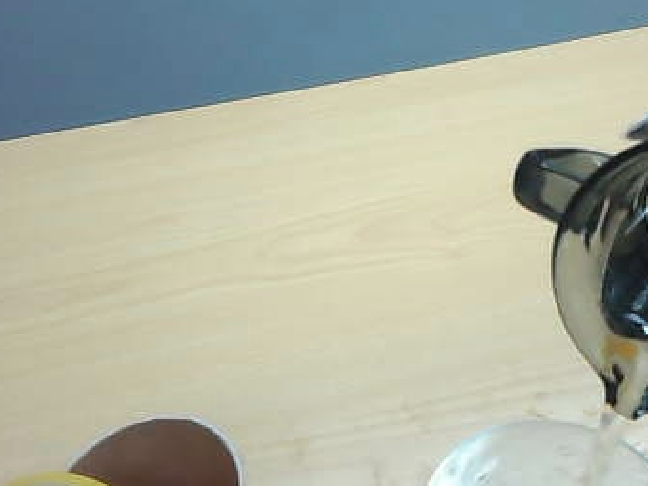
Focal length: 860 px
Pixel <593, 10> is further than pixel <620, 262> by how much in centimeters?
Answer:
My estimate is 109.3 cm.
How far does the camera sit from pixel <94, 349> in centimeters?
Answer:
About 53.0 cm from the camera.
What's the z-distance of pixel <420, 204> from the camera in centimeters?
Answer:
Pixel <420, 204> sits about 60.2 cm away.
